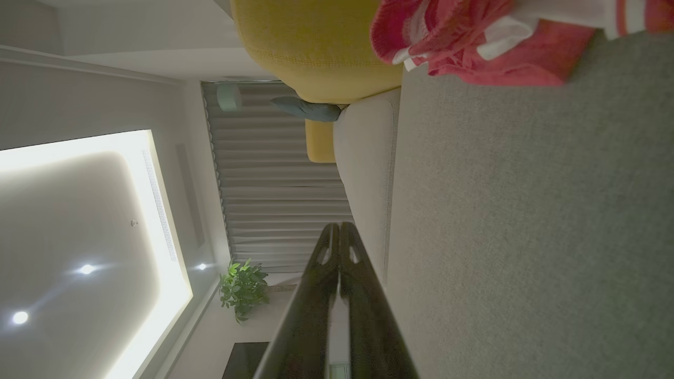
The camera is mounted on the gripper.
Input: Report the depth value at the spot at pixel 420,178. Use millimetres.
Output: Roughly 290mm.
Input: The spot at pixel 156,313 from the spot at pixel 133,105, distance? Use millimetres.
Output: Roughly 2188mm.
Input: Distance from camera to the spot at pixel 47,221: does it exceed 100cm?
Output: Yes.
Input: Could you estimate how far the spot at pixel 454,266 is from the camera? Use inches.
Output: Roughly 8.8in.
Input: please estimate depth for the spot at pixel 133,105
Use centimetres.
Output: Roughly 257.8cm.
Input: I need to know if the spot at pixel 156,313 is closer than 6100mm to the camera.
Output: Yes.
